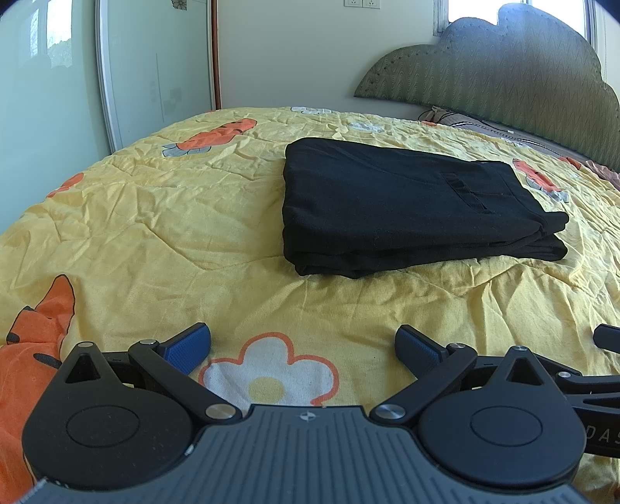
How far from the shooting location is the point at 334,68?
1.196 metres

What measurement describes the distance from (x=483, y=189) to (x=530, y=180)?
224 mm

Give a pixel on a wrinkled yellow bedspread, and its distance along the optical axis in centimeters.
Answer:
[155, 217], 23.5 centimeters

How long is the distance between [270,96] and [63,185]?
50.86 inches

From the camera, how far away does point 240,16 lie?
3.500 feet

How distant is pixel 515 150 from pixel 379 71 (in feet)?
2.883

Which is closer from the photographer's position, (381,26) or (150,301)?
(150,301)

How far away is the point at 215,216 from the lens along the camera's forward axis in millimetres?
239

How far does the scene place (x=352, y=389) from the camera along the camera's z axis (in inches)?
4.83

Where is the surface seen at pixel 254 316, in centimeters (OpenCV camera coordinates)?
(-2.9, 3.1, 15.7)

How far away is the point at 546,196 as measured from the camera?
1.060ft

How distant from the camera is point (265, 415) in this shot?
0.060 meters

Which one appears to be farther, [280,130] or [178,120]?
[178,120]

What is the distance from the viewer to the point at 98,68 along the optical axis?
0.567 metres

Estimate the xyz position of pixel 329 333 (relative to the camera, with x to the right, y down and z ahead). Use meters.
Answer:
(0.013, 0.039, 0.149)

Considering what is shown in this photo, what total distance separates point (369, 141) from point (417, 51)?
1.081 metres

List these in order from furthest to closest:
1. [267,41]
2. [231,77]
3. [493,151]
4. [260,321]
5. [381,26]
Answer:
[231,77] > [267,41] > [381,26] > [493,151] > [260,321]

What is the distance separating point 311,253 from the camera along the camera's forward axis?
17.3 centimetres
